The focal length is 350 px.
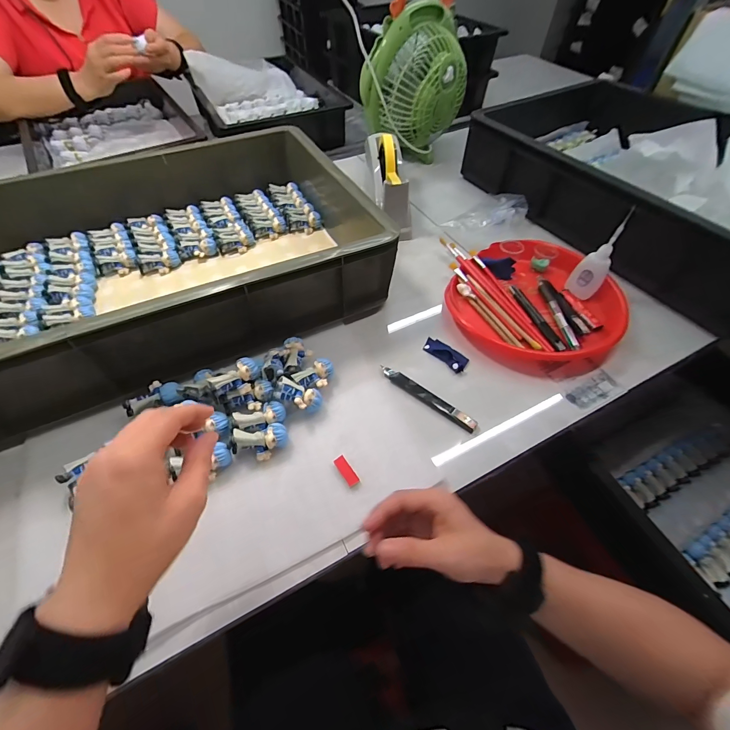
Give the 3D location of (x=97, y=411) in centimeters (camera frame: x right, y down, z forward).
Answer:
(-33.1, 5.7, 43.1)

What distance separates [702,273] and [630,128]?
0.507 meters

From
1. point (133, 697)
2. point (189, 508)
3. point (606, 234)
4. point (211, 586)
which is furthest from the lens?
point (133, 697)

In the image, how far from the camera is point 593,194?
52.5cm

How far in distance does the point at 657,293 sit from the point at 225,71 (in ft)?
3.544

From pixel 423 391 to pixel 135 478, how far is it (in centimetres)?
31.7

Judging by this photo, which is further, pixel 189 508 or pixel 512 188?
pixel 512 188

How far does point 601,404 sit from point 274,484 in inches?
15.88

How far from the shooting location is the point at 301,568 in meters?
0.331

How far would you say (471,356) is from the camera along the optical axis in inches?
19.03

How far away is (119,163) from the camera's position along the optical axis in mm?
593

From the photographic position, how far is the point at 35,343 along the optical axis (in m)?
0.329

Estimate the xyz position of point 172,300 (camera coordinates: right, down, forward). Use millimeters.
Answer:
(-217, -72, 392)

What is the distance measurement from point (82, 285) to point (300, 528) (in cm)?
49.4

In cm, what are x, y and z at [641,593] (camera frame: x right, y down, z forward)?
(23.8, 19.6, 29.9)

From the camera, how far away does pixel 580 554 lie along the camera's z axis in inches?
25.28

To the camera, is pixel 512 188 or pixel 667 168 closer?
pixel 667 168

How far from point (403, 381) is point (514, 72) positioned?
1420 millimetres

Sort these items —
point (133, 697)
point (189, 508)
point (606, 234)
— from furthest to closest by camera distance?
1. point (133, 697)
2. point (606, 234)
3. point (189, 508)

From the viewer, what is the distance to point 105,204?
24.34 inches

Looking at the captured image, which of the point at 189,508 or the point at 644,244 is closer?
the point at 189,508

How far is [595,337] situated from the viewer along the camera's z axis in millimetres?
489

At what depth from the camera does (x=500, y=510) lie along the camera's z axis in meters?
0.741
